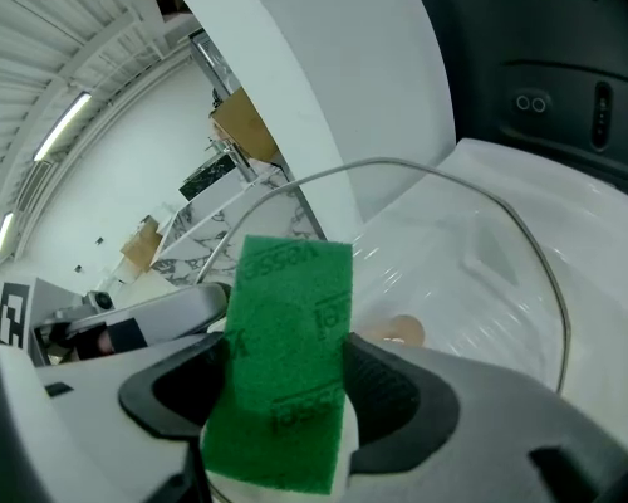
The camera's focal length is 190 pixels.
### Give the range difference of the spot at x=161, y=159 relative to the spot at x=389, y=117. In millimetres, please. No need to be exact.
~2404 mm

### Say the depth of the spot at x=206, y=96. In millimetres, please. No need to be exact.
~2460 mm

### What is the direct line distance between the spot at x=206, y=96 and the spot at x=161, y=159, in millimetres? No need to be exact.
~1459 mm

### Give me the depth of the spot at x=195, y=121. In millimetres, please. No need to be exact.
~2584 mm

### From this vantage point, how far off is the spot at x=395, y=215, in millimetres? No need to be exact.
~201 mm

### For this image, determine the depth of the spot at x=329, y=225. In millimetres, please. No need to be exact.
~410 mm

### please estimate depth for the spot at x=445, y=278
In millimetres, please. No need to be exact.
~178 mm

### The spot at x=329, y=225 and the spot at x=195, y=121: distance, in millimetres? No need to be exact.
~3833 mm

